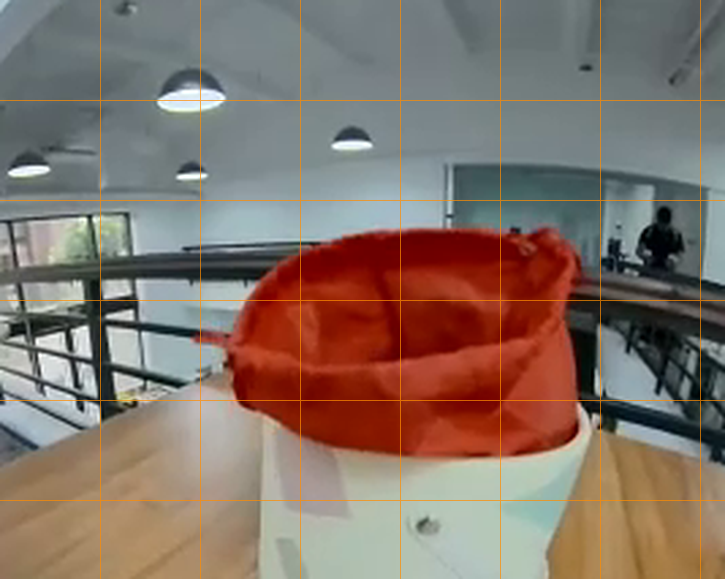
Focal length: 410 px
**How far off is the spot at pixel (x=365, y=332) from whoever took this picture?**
31 centimetres

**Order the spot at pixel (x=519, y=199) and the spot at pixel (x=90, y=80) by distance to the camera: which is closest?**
the spot at pixel (x=90, y=80)

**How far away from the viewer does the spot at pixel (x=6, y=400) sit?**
196 centimetres

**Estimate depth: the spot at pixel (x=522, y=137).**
649 centimetres

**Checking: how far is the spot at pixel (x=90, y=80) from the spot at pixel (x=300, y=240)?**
420 centimetres

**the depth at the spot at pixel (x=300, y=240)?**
755 centimetres

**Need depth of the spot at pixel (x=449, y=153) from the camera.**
673 centimetres

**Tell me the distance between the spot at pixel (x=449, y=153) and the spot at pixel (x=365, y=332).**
687 centimetres

